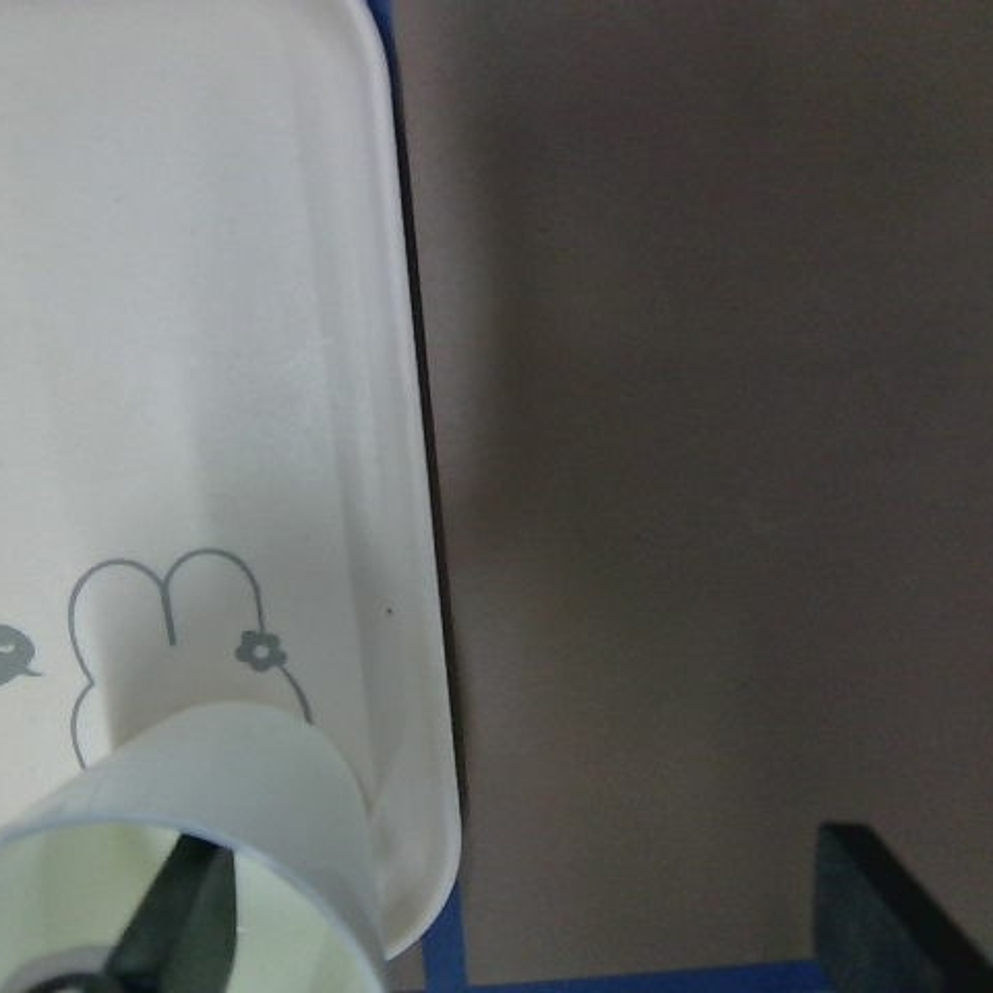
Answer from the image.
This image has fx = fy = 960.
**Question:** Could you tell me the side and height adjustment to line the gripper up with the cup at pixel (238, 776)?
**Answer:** 54 mm to the left, 4 mm up.

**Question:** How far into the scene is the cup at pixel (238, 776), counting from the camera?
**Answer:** Around 178 mm.

